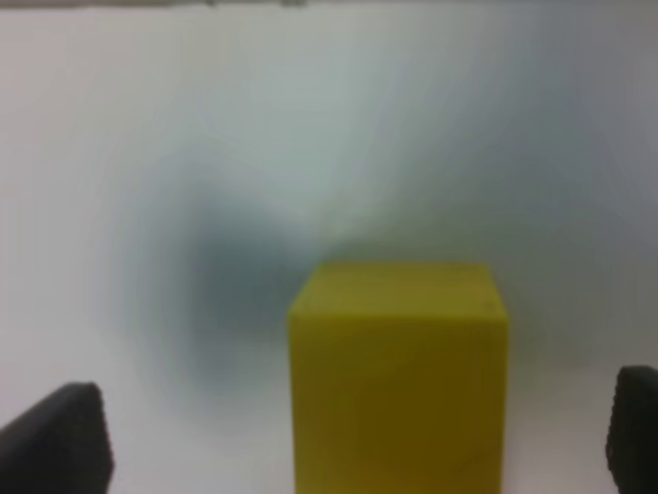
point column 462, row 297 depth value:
11.6 cm
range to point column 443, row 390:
11.0 cm
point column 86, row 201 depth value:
15.1 cm
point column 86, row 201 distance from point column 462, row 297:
9.2 cm
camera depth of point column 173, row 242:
14.9 cm
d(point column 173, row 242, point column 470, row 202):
7.0 cm
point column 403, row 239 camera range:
14.1 cm
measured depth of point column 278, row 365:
15.0 cm
